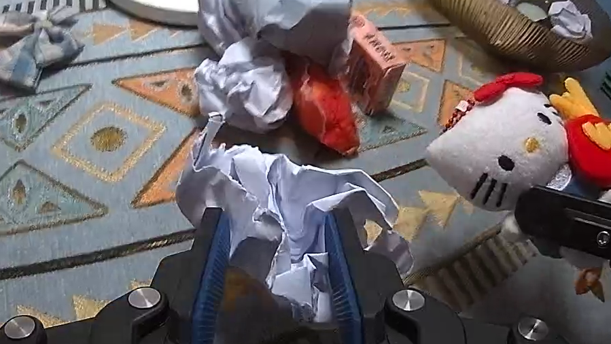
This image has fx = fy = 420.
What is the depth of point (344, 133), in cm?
22.5
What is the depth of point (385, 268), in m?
0.09
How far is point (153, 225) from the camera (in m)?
0.18
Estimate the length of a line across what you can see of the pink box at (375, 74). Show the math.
Real span ≈ 5.4 cm
Edges: (372, 114), (379, 30)
Span in pixels = sqrt((379 - 372)^2 + (114 - 30)^2) = 84 px
